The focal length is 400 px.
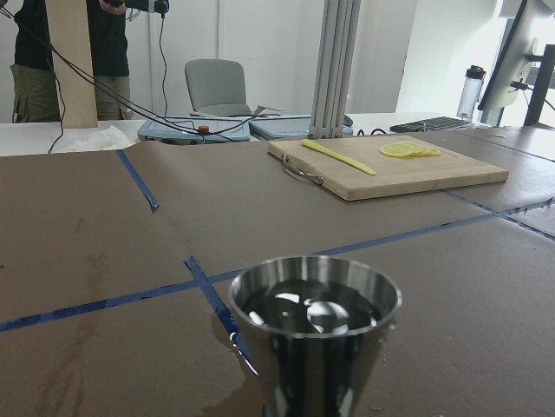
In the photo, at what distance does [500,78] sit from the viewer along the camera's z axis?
45.30 inches

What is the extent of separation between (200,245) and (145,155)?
0.30 meters

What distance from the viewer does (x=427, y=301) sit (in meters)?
0.34

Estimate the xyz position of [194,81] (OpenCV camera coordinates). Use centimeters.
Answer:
(-44.0, -68.4, 213.3)

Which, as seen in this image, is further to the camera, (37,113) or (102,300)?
(37,113)

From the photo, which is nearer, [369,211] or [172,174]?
[369,211]

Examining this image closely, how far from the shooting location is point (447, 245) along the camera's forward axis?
43.5cm

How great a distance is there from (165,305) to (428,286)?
226 millimetres

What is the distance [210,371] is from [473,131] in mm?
1012

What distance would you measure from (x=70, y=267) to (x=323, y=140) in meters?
0.51

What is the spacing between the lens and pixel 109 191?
49.5cm

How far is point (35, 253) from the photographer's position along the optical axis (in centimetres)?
35.6

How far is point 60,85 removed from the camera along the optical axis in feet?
3.57

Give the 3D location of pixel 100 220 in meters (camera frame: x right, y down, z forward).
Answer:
(-0.187, 0.010, 0.423)

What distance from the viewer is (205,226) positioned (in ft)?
1.41

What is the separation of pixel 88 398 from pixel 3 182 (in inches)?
14.98

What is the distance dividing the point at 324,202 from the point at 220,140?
614 mm

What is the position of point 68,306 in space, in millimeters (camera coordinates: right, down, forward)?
(-153, 70, 295)

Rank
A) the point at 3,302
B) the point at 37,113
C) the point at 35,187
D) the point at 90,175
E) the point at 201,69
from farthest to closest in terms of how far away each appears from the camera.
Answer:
the point at 201,69 → the point at 37,113 → the point at 90,175 → the point at 35,187 → the point at 3,302

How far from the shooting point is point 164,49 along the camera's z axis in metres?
2.40

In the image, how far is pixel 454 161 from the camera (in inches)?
27.07

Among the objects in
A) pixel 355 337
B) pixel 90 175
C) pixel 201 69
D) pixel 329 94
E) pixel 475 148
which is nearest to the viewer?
pixel 355 337

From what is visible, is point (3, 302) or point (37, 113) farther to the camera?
point (37, 113)
